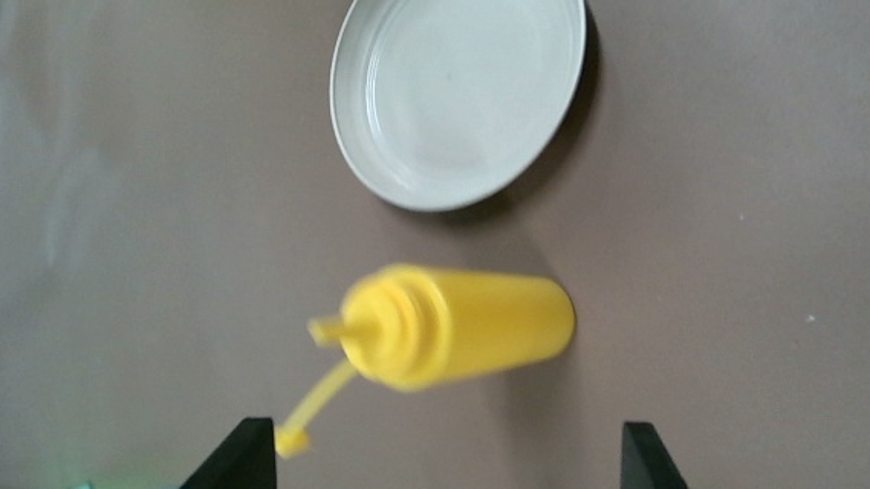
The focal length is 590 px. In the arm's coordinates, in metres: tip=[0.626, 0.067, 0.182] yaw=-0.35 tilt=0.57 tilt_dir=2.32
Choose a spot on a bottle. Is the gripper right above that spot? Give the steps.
Bottle: pixel (459, 327)
Where the gripper would land: (638, 365)
Offset right in the picture ≈ -0.035 m
Offset up in the picture ≈ 0.026 m
Picture right, in the arm's axes = (cos(yaw), sin(yaw)) = (cos(-0.35), sin(-0.35)) = (0.939, -0.343)
Picture up, in the arm's axes = (-sin(yaw), cos(yaw)) = (0.343, 0.939)
Move = offset right × picture right + offset up × picture up = -0.035 × (0.939, -0.343) + 0.026 × (0.343, 0.939) = (-0.024, 0.036) m
Target = tip + move = (0.626, 0.067) + (-0.024, 0.036) = (0.602, 0.103) m
Distance to move = √((-0.024)² + 0.036²) = 0.043 m
Lined up (within 0.02 m)? 0.043 ≥ 0.02, so no
